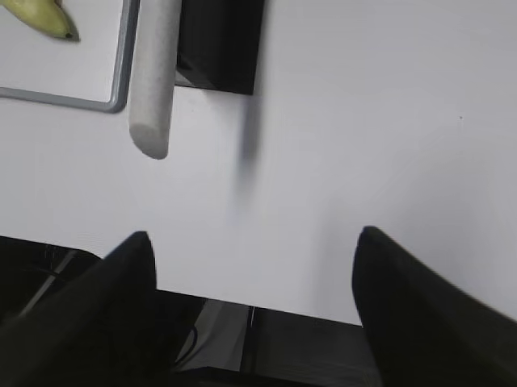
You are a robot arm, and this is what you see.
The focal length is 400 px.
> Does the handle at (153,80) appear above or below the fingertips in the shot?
Above.
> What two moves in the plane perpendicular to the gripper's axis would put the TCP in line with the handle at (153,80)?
Left 5.1 cm and up 3.4 cm.
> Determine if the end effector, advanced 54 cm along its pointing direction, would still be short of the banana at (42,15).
No.
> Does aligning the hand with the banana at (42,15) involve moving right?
No.
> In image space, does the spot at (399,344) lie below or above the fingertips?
Below.
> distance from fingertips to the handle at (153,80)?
Approx. 12.9 cm.
